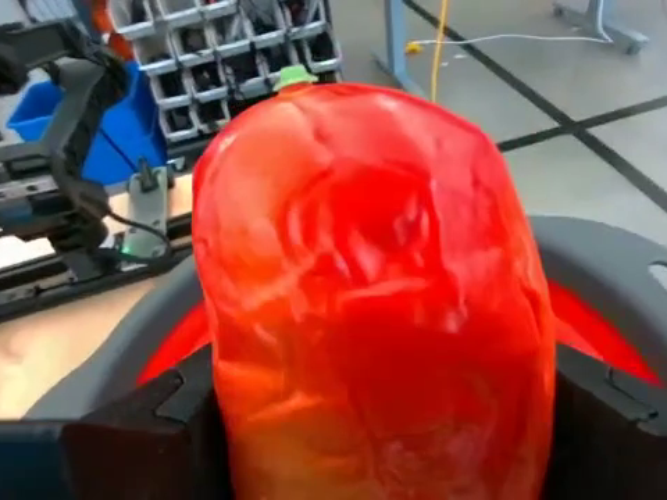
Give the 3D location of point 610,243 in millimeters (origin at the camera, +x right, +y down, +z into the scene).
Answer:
(99, -2, 160)

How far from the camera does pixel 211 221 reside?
7.2 cm

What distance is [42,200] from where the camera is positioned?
1.011 ft

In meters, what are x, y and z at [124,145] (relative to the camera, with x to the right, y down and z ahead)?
(-0.943, -0.473, 1.992)

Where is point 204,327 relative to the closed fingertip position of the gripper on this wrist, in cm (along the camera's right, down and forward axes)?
(-6.2, 1.3, 7.4)

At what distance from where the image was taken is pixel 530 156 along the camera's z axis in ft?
6.248

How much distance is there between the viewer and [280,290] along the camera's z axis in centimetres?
6.6

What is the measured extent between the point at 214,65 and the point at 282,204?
2.158 meters

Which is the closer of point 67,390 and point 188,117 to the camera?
point 67,390

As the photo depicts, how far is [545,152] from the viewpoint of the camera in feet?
6.240

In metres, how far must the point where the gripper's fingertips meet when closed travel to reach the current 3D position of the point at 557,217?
0.106

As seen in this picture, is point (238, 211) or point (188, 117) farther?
point (188, 117)

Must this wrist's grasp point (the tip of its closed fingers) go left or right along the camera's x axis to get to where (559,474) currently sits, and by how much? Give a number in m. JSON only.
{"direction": "right", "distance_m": 0.027}

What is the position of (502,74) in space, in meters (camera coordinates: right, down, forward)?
(0.903, -0.942, 2.395)

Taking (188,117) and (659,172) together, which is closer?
(659,172)

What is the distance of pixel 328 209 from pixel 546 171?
1.978 m

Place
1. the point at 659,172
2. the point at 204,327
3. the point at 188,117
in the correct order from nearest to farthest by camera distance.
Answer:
the point at 204,327 → the point at 659,172 → the point at 188,117

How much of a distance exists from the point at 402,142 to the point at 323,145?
0.013 m

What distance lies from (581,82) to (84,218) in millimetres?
2448

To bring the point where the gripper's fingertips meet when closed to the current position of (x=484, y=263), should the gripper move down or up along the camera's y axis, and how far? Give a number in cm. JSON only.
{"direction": "up", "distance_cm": 1.7}

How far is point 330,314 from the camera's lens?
6.4cm

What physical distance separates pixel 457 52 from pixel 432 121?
2.920 metres

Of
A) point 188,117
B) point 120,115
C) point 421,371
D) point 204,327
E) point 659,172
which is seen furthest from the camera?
point 188,117

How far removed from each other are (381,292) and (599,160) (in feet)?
6.836

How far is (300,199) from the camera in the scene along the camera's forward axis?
67 millimetres

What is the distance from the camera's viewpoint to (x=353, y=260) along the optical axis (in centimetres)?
6.5

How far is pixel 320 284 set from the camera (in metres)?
0.065
